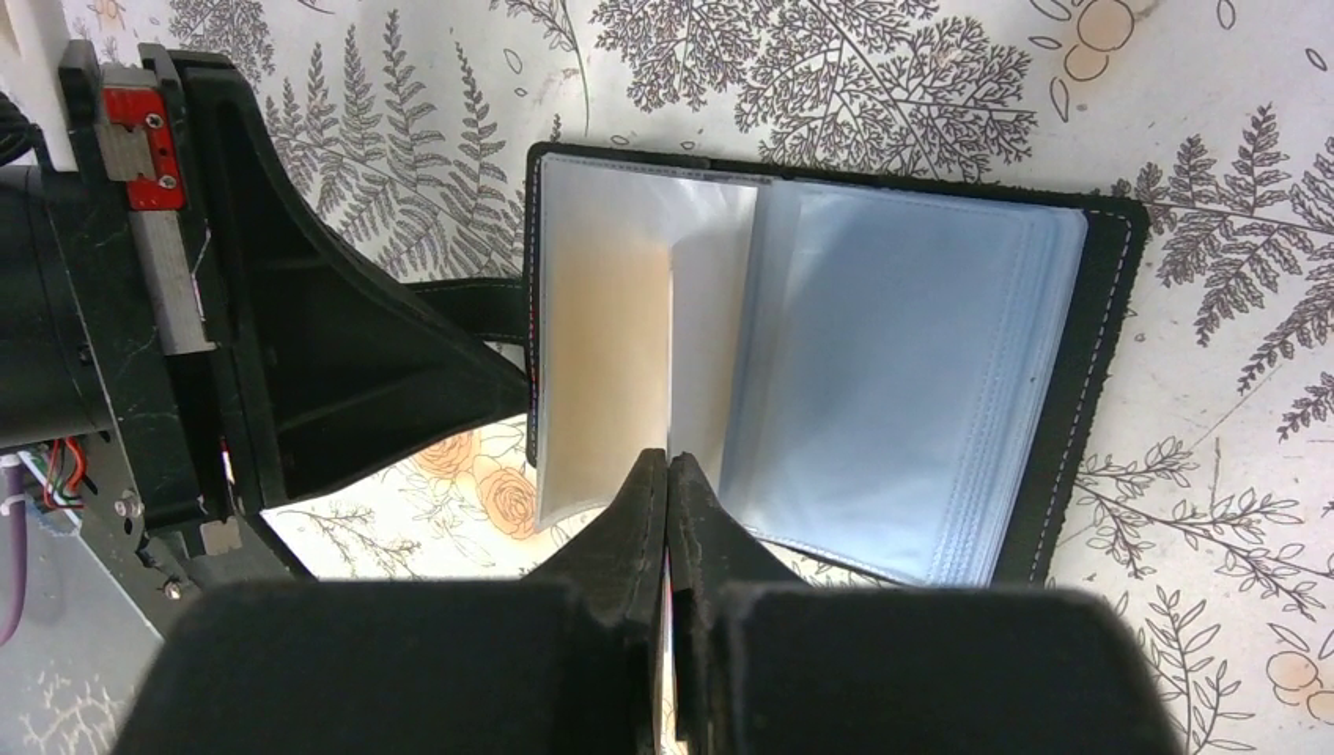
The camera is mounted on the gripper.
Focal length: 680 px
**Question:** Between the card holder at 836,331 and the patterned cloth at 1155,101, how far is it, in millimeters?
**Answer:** Taking depth into account, the patterned cloth at 1155,101 and the card holder at 836,331 are 81 millimeters apart.

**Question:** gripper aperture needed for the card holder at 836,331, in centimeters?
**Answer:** The width of the card holder at 836,331 is 9.8 centimeters.

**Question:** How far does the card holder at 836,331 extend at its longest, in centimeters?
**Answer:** The overall length of the card holder at 836,331 works out to 15.3 centimeters.

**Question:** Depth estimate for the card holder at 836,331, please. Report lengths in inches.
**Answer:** The card holder at 836,331 appears at a camera distance of 6.7 inches.

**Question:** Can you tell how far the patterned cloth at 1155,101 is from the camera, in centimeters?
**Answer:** The camera sees the patterned cloth at 1155,101 at a depth of 14.1 centimeters.

